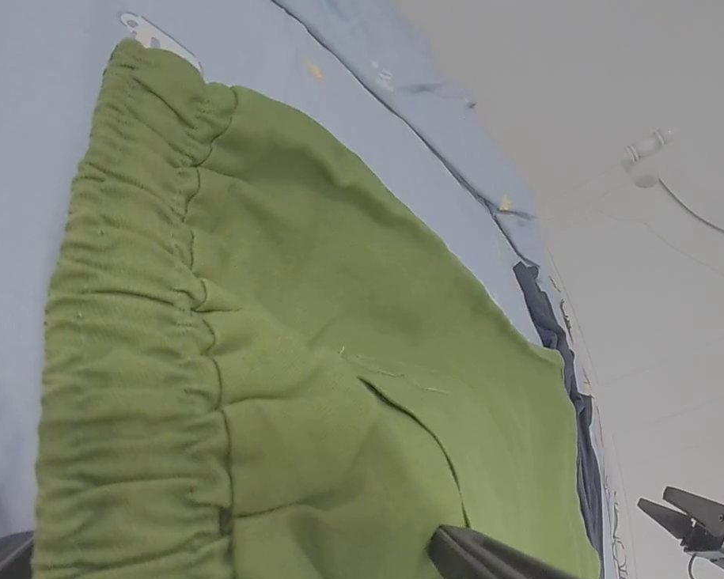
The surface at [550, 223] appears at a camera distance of 52.3 inches.
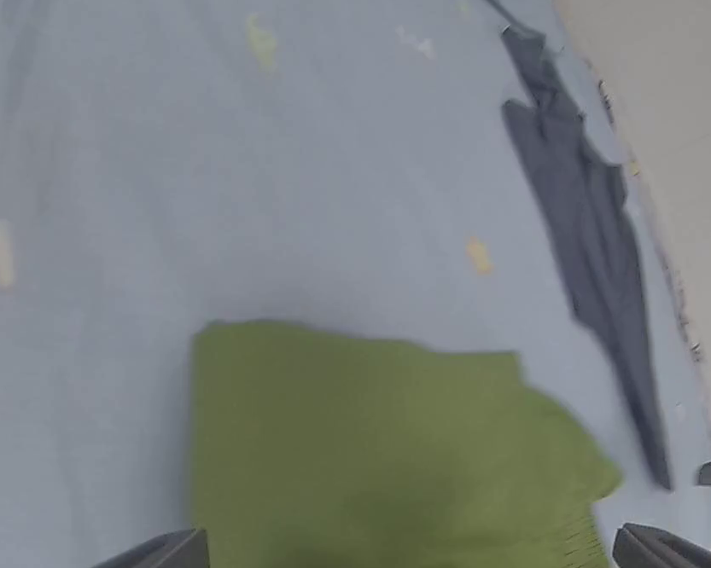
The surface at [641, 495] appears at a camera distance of 15.3 inches.
